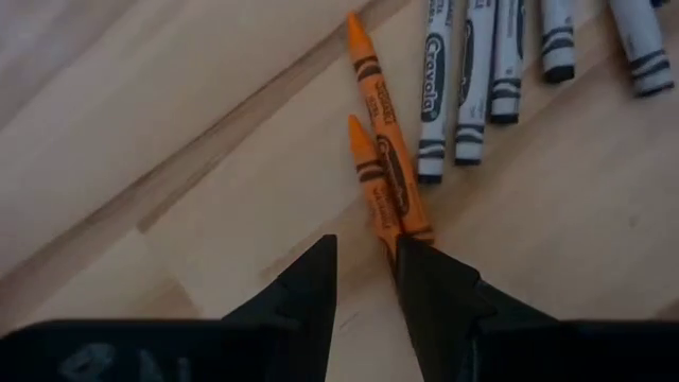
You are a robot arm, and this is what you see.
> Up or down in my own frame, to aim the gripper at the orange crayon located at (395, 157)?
For pointing at the orange crayon located at (395, 157), the required vertical shift in the gripper's own frame is up.
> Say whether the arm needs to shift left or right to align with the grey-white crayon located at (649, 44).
Confirmed: right.
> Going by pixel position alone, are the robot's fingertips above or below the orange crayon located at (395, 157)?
The robot's fingertips appear below the orange crayon located at (395, 157) in the frame.
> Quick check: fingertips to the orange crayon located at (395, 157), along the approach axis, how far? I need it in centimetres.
Around 2.1 cm to go.
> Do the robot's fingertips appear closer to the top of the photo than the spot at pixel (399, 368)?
Yes.
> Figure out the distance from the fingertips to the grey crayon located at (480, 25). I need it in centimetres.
The grey crayon located at (480, 25) is 8.5 cm away.
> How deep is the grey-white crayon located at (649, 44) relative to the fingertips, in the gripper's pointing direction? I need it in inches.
Around 0.9 in forward.
